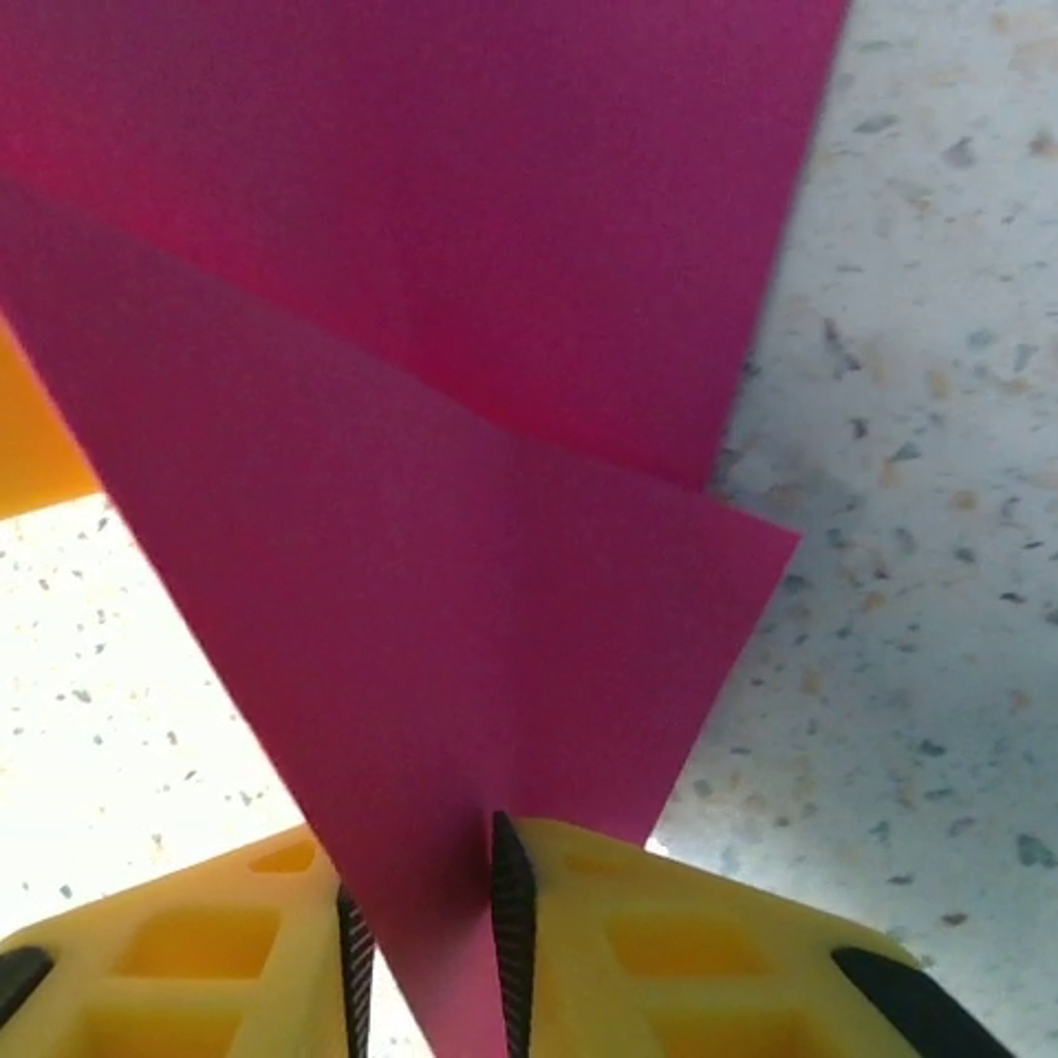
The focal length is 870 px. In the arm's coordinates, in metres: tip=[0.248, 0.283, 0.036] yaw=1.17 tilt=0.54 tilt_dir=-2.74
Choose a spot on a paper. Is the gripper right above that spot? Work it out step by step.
Paper: at (543, 236)
Spot straight below the gripper: (434, 858)
Offset right in the picture ≈ 0.008 m
Offset up in the picture ≈ 0.068 m
Picture right, in the arm's axes = (cos(yaw), sin(yaw)) = (cos(1.17), sin(1.17)) = (0.390, 0.921)
Picture up, in the arm's axes = (-sin(yaw), cos(yaw)) = (-0.921, 0.390)
Move = offset right × picture right + offset up × picture up = 0.008 × (0.390, 0.921) + 0.068 × (-0.921, 0.390) = (-0.060, 0.034) m
Target = tip + move = (0.248, 0.283) + (-0.060, 0.034) = (0.188, 0.317) m
Distance to move = √((-0.060)² + 0.034²) = 0.069 m
Lined up (within 0.02 m)? 0.069 ≥ 0.02, so no
